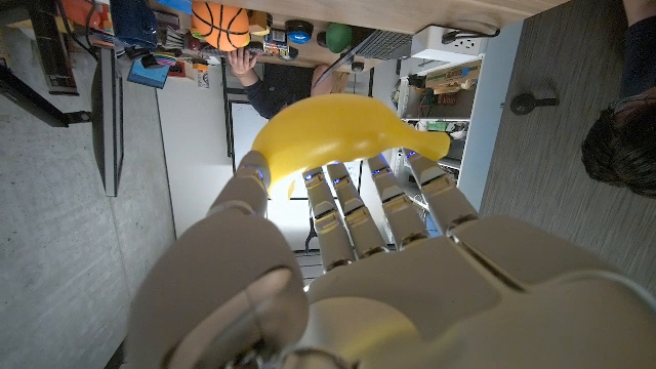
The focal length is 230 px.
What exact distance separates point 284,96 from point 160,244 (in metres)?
1.614

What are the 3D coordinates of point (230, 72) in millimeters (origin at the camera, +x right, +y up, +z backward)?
(-806, 926, -1850)

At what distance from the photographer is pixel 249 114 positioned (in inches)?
73.49

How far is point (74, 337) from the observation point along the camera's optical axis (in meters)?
1.131

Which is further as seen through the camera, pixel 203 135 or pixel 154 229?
pixel 203 135

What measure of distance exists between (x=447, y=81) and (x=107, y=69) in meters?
1.934

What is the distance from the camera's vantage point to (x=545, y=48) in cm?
96.7

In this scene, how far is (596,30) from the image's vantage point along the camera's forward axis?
83.1cm

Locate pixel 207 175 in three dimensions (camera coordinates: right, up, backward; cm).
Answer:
(-116.6, 17.8, -218.1)

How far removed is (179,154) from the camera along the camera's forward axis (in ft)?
6.846

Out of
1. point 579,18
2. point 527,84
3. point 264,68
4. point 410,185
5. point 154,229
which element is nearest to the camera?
point 579,18

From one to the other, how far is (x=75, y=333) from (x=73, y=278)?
256 millimetres

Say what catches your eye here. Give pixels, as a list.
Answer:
- banana [338, 135]

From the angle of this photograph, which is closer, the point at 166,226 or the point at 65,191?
the point at 65,191

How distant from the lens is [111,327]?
1374mm

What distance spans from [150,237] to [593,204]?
2.608m

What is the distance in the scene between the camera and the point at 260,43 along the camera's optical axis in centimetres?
81.8

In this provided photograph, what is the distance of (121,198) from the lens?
1489mm
